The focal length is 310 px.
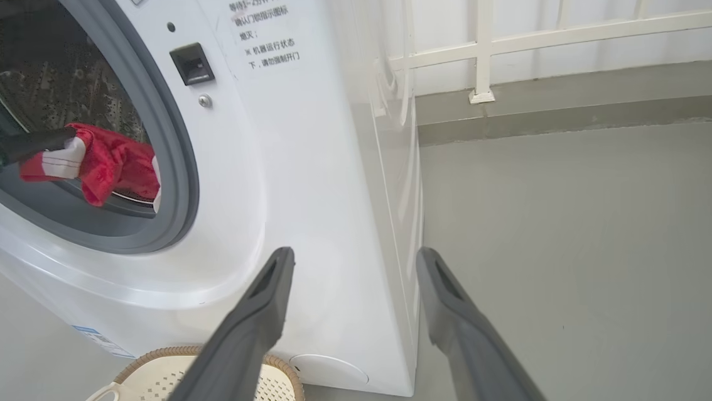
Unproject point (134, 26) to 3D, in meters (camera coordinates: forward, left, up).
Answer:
(0.189, 0.136, 0.107)

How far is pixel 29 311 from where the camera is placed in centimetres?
79.5

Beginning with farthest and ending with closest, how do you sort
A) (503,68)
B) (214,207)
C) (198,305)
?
(503,68) → (198,305) → (214,207)

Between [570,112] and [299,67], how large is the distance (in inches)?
39.77

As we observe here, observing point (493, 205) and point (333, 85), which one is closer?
point (333, 85)

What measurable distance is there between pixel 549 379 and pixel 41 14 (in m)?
0.951

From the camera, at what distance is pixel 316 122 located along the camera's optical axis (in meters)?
0.185

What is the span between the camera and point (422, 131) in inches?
40.24

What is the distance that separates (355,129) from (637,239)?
0.685 m

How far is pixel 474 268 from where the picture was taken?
24.07 inches

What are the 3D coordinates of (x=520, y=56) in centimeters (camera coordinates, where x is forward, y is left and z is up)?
(110.2, -55.9, 48.6)

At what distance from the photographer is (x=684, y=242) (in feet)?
1.834

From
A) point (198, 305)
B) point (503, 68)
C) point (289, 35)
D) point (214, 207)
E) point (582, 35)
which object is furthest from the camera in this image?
point (503, 68)

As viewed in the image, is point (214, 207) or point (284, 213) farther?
point (214, 207)

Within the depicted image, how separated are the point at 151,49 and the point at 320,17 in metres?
0.120

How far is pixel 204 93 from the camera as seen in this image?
20.7 centimetres

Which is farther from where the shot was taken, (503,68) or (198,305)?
(503,68)

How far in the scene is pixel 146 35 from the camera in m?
0.191

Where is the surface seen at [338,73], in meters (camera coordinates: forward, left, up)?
(0.170, 0.010, 0.067)

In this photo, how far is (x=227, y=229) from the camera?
0.284m

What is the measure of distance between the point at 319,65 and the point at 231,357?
14.7cm

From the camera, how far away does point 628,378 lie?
1.316ft

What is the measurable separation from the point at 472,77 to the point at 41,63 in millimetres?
1123
